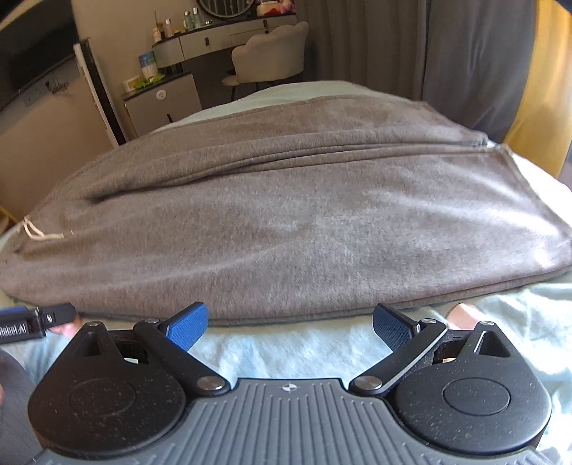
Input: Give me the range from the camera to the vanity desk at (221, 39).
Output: 45.3 in
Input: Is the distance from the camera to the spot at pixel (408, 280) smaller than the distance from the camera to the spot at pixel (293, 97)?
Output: Yes
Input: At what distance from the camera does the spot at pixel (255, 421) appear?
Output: 1.8 in
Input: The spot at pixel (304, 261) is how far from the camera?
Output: 9.2 in
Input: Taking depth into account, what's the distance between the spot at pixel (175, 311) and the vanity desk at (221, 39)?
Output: 61.0 in
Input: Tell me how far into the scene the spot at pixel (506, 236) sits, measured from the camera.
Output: 8.6 in
